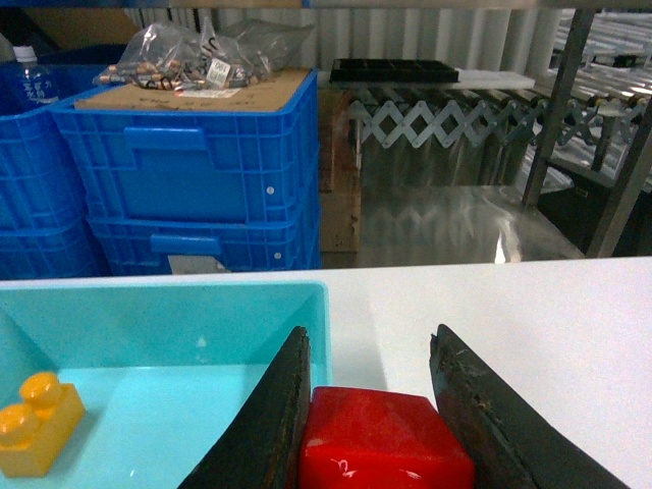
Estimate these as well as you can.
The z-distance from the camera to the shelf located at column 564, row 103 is 118.3 centimeters.
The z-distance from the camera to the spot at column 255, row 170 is 55.8 centimeters.
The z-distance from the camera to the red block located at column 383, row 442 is 7.5 centimeters.
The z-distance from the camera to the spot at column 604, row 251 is 103.2 centimeters.
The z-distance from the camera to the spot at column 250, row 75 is 74.4 centimeters.
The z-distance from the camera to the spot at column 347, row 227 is 108.1 centimeters.
